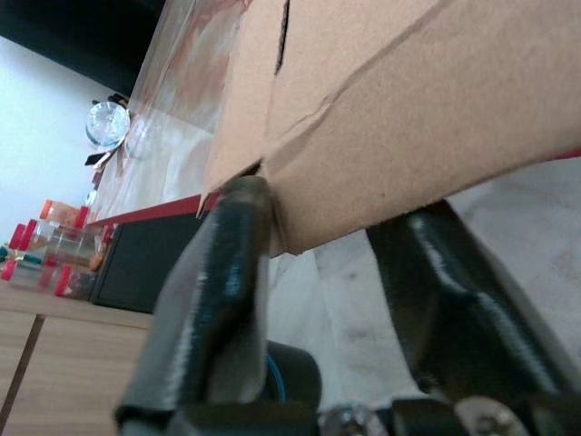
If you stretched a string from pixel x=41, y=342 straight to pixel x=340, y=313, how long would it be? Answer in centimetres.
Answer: 84.5 centimeters
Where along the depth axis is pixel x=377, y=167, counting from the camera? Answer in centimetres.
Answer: 6.5 centimeters
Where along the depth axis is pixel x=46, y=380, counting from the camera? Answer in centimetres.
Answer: 103.5 centimeters
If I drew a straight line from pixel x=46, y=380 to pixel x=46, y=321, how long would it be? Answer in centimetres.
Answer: 16.7 centimeters
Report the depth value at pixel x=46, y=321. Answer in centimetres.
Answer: 103.2 centimeters
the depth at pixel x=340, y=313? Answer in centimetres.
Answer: 104.8 centimeters
